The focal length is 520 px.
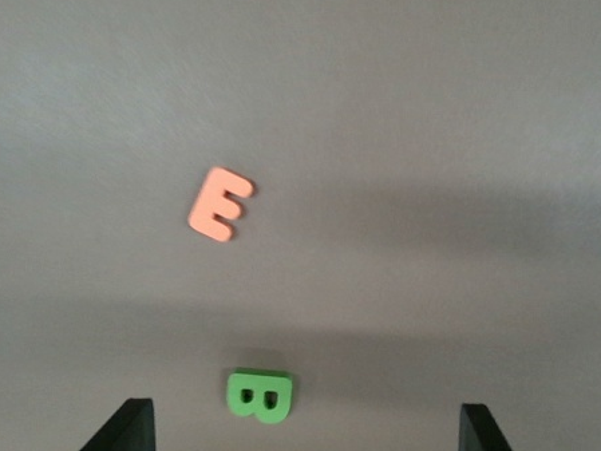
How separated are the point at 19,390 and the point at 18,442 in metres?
0.028

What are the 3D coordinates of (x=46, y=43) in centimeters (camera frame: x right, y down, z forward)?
(-11.6, -8.4, 24.7)

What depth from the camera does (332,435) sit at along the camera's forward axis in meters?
0.267

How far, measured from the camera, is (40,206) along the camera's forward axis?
0.843 feet

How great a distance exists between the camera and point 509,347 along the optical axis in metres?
0.257

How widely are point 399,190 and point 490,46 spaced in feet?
0.263

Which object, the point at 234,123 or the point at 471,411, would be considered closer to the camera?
the point at 471,411

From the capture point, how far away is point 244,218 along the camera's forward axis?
0.254 metres

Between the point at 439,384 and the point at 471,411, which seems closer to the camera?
the point at 471,411

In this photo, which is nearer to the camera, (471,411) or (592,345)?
(471,411)

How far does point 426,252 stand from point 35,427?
0.217 m

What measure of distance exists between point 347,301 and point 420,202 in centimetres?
6.1

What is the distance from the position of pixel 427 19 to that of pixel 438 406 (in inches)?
7.55

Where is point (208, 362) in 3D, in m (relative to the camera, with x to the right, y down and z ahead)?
(-0.046, 0.069, 0.264)

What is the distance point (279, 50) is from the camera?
243mm

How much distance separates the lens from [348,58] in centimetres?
24.2

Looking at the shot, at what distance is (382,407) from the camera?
0.264 metres

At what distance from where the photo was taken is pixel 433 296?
10.05 inches

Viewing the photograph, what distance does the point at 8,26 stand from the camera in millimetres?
247

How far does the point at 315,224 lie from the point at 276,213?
1.9cm

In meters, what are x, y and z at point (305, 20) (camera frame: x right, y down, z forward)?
(0.003, -0.095, 0.241)
